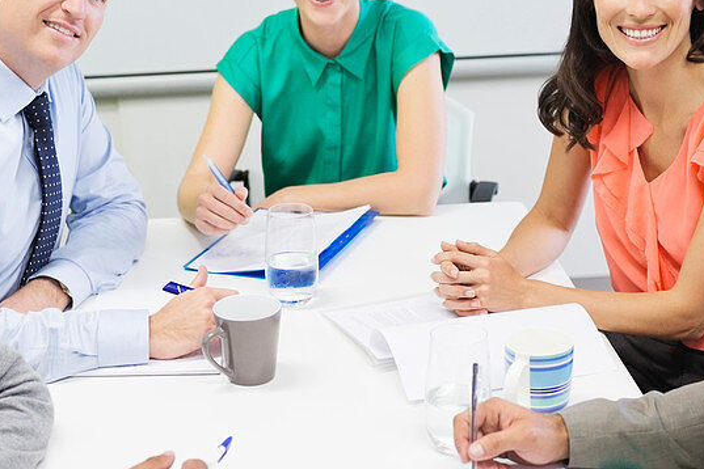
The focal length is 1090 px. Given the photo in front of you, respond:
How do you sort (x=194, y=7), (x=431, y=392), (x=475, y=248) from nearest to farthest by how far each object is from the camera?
1. (x=431, y=392)
2. (x=475, y=248)
3. (x=194, y=7)

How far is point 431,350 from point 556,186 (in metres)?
0.91

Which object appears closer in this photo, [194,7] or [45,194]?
[45,194]

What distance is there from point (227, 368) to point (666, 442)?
618mm

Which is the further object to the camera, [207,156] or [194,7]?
[194,7]

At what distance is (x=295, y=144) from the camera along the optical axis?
2.81 meters

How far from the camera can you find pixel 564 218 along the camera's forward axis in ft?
7.32

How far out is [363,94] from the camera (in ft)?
8.98

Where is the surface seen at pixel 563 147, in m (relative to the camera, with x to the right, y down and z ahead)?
(0.44, -0.18, 2.26)

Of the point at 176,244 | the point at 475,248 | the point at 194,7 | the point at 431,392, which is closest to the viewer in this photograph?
the point at 431,392

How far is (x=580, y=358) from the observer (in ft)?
5.28

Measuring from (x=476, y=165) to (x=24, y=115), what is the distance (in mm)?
2148

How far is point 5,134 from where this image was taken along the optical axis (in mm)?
1983

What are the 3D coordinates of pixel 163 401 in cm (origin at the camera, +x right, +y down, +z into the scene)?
(-27, 24, 154)

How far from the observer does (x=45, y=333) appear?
1.64 m

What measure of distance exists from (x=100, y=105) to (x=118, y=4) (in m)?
0.36

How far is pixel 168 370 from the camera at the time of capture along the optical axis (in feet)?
5.40

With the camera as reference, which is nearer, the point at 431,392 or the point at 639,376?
the point at 431,392

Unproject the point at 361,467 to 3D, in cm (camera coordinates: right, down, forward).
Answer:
(1, 29, 133)

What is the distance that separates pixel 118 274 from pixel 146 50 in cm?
178

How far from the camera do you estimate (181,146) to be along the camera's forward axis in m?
3.81

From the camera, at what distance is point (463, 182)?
9.46 feet

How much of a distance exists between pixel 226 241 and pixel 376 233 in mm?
320
